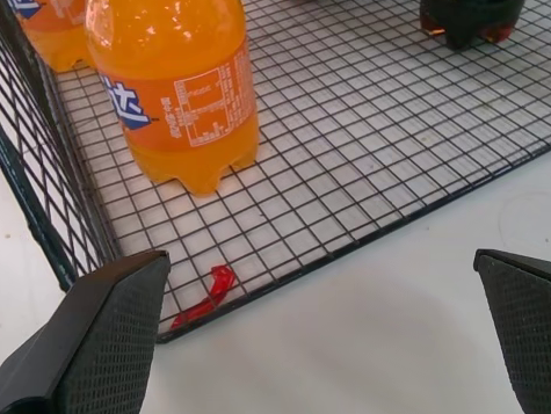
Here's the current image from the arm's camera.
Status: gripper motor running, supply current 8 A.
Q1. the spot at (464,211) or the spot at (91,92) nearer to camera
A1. The spot at (464,211) is nearer the lens.

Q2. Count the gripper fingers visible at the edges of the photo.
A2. There are two gripper fingers visible.

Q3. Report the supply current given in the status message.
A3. The supply current is 8 A.

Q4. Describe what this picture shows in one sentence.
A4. Plastic bottles of orange drink and a dark object stand on a wire mesh rack above a white surface, with a small red item near the rack's corner and two dark gripper fingers at the edges.

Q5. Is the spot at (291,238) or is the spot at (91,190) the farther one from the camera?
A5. Farther: the spot at (91,190)

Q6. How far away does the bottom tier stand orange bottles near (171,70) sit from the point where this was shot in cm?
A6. 17.1 cm from the camera.

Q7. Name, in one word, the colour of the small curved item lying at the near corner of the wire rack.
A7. Red

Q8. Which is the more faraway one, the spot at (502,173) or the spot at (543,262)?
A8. The spot at (502,173), it's more distant.

